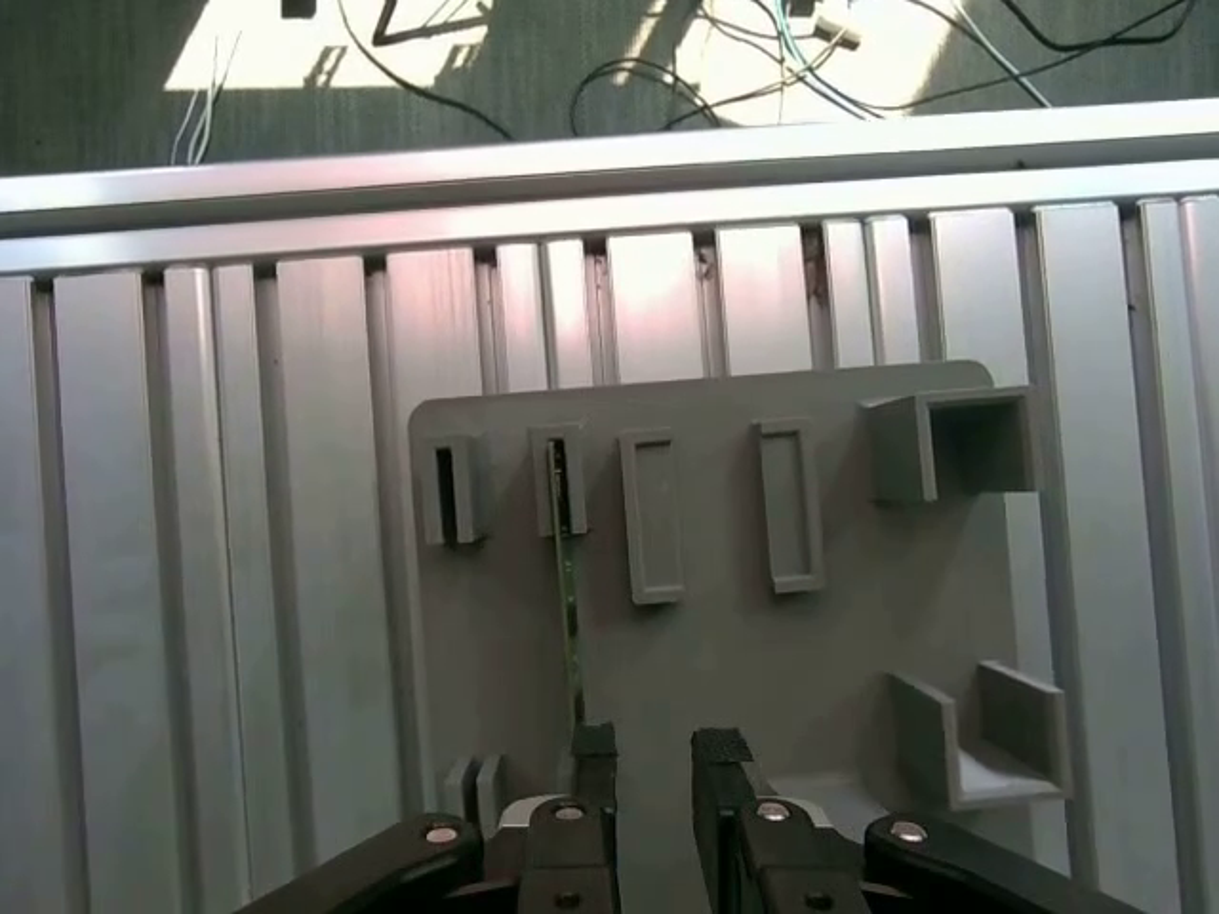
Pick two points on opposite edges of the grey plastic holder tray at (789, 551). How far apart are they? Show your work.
Actual span: about 20.5 cm
Edges: (426, 664), (1011, 619)
Span in the image = sqrt((1011 - 426)^2 + (664 - 619)^2) = 587 px
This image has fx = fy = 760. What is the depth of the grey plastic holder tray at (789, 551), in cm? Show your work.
Distance = focal length * actual span / span in the image = 760 * 20.5 / 587 = 26.5 cm
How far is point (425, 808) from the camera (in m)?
0.264
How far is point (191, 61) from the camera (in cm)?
111.3
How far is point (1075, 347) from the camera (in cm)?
27.4
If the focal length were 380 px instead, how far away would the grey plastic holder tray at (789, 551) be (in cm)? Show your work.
Distance = focal length * actual span / span in the image = 380 * 20.5 / 587 = 13.3 cm
